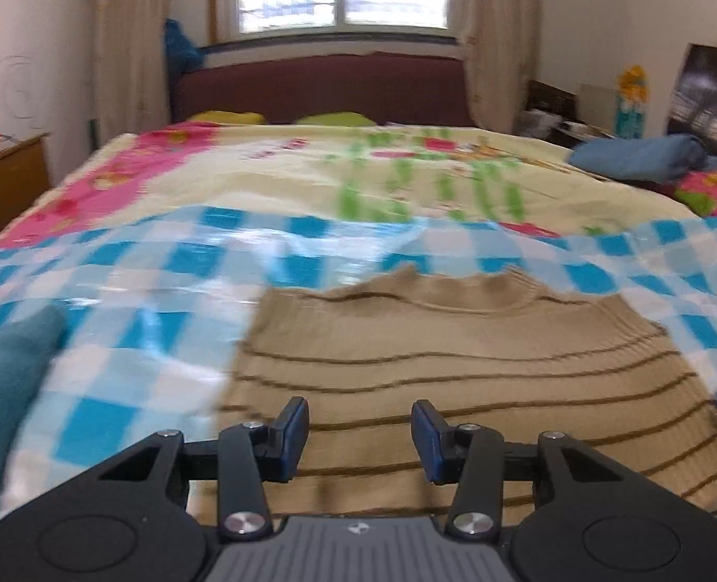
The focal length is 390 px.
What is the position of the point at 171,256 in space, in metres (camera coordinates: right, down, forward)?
(-0.196, -0.038, 0.374)

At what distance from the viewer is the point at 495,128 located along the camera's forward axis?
176.9 cm

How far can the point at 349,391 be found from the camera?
233mm

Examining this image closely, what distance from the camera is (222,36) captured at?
1.80 metres

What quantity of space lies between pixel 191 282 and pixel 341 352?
0.572 ft

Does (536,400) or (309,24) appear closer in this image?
(536,400)

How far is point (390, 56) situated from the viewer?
1755mm

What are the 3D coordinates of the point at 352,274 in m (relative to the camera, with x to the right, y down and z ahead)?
(-0.006, -0.016, 0.378)

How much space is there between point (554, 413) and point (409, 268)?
7.87 inches

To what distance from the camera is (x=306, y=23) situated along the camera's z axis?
1879 mm

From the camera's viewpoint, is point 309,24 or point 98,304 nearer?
point 98,304

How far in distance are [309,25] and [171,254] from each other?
214.6 cm

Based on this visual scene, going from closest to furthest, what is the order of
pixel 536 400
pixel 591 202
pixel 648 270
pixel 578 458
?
pixel 578 458 < pixel 536 400 < pixel 648 270 < pixel 591 202

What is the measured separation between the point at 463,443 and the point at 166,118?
7.551 feet

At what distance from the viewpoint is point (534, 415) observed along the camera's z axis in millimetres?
202

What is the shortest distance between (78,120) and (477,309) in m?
2.35

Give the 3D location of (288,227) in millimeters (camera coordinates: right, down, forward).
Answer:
(-85, -77, 465)

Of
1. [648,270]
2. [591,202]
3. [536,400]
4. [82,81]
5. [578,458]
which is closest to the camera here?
[578,458]

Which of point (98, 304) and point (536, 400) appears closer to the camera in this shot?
point (536, 400)

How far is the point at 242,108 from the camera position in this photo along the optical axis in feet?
6.07

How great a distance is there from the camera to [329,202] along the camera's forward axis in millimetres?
534

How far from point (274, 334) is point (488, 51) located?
1.95 metres

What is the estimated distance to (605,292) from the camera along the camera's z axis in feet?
1.21
